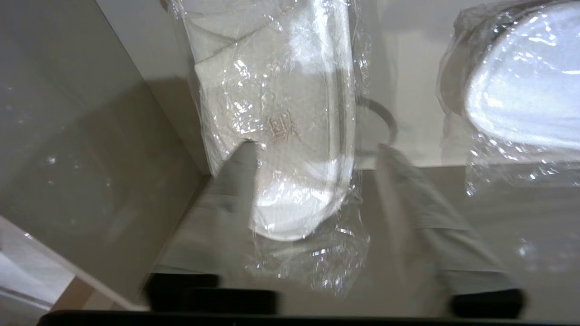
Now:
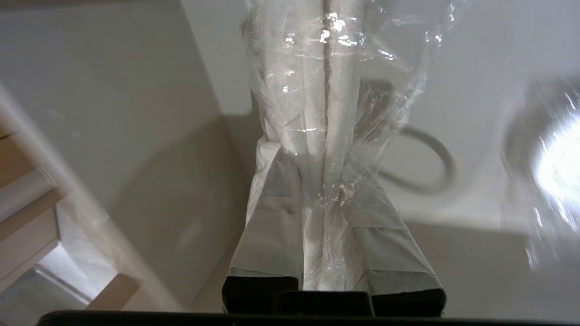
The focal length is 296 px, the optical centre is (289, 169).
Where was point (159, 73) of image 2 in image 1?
[46, 30]
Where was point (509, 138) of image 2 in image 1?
[443, 74]
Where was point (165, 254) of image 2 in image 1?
[96, 241]
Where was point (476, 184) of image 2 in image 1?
[416, 125]
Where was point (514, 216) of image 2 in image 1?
[452, 153]
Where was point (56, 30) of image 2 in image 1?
out of view
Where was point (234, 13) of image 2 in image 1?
out of view
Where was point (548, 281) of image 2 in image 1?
[483, 209]
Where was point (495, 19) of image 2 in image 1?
out of view
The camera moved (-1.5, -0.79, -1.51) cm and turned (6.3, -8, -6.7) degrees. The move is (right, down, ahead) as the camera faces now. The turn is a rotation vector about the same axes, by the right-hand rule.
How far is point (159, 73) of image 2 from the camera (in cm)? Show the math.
Match in image 1: (46, 30)
Lens distortion: small
Corrected for the turn = (46, 30) rotated by (-6.3, 8, 6.7) degrees = (130, 57)
Shift in x = 130 - 159 = -29 px
Pixels from centre = 130 - 289 = -159 px
Depth = (focal length * move right - pixels from centre * move ahead) / shift = (296 * (-1.5) - (-159) * (-1.51)) / (-29) = (-444 - 240.09) / (-29) = -684.09 / (-29) = 23.6 cm
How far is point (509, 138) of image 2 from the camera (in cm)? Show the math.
Match in image 1: (443, 74)
Lens distortion: small
Corrected for the turn = (443, 74) rotated by (-6.3, 8, 6.7) degrees = (504, 124)
Shift in y = 124 - 138 = -14 px
Pixels from centre = 124 - 169 = -45 px
Depth = (focal length * move down - pixels from centre * move ahead) / shift = (296 * (-0.79) - (-45) * (-1.51)) / (-14) = (-233.84 - 67.95) / (-14) = -301.79 / (-14) = 21.6 cm
